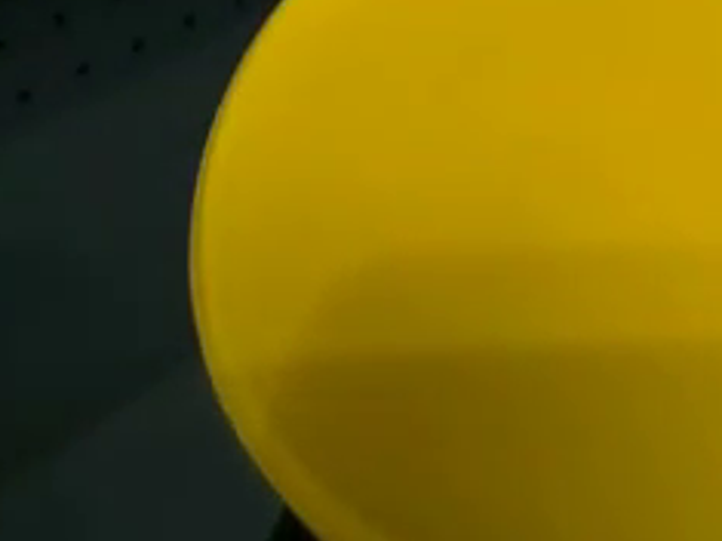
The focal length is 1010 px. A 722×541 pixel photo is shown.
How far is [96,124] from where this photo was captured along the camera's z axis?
43.8 centimetres

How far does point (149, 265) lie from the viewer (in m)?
0.38

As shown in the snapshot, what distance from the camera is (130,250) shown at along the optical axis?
0.38 m

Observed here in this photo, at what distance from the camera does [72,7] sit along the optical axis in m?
0.43

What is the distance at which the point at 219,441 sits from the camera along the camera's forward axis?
31.9cm

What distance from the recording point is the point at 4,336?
1.196 ft

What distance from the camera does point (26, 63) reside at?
1.413 ft

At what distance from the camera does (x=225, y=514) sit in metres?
0.30
